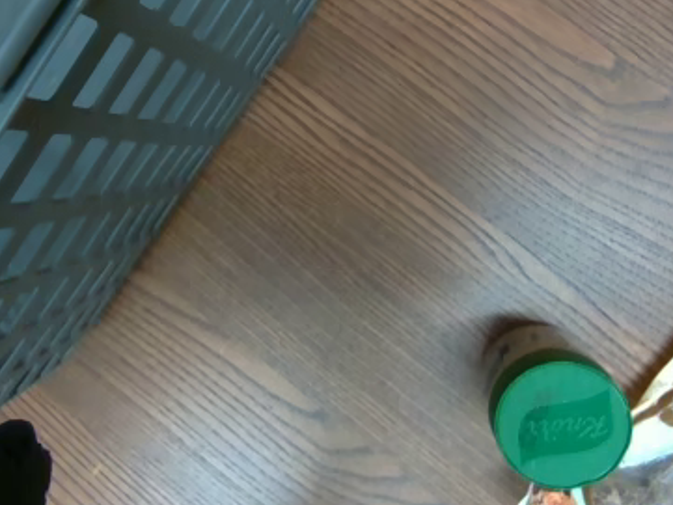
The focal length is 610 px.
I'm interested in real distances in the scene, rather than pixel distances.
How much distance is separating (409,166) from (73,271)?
0.20m

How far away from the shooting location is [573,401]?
295mm

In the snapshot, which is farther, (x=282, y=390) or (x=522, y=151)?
(x=282, y=390)

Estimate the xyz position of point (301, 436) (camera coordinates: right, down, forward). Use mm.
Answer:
(-24, 123, 407)

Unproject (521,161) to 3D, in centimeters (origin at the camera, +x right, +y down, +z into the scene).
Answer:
(11.3, -5.6, 36.9)

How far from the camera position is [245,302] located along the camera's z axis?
404mm

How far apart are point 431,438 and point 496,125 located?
0.20 meters

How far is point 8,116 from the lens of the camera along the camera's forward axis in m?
0.14

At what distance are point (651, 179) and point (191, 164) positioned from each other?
0.886 ft

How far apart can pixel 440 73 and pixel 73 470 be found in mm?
374

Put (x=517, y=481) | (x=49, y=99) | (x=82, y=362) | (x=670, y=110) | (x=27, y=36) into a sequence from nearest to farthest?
(x=27, y=36) → (x=49, y=99) → (x=670, y=110) → (x=517, y=481) → (x=82, y=362)

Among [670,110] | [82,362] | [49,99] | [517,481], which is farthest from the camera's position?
[82,362]

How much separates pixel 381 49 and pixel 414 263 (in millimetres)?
136

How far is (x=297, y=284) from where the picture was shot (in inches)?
15.66

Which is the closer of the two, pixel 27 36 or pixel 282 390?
pixel 27 36

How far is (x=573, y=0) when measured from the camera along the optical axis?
0.36 metres

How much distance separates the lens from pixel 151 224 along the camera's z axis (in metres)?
0.34

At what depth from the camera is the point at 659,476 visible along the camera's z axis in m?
0.09

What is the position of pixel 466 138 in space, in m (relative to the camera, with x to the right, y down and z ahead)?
(0.081, -0.070, 0.373)

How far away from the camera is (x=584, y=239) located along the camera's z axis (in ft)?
1.21

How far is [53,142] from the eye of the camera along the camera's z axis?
0.18 meters

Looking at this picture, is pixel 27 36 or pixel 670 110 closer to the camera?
pixel 27 36

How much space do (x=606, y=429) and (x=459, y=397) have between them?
109 millimetres
